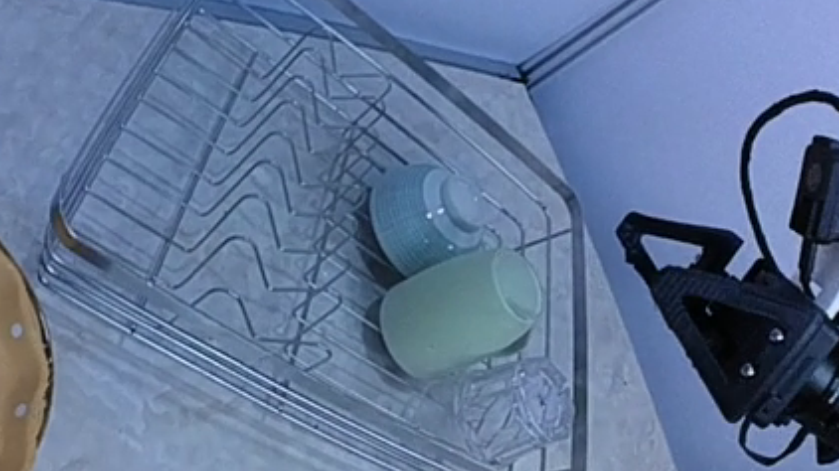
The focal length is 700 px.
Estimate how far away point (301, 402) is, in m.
0.39
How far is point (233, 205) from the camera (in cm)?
51.3
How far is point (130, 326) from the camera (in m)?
0.41
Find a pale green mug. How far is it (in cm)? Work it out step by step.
Pixel: (460, 311)
Edges: (386, 343), (536, 278)
Apparent size = √((536 - 386)² + (343 - 278)²) = 163 px
Physical size ≈ 12.0 cm
Depth = focal length × physical size / apparent size = 700 × 12.0 / 163 = 51.5 cm
